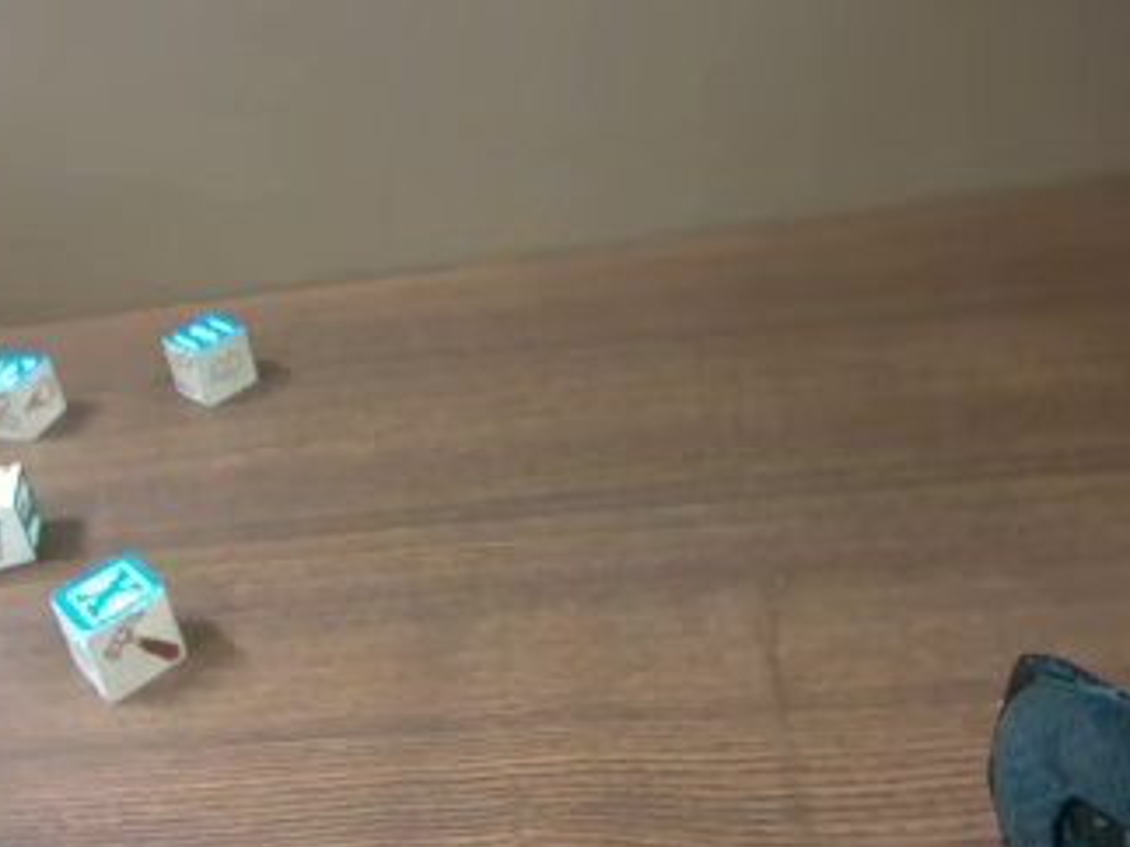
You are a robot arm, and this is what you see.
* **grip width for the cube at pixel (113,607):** 1.2 inches.
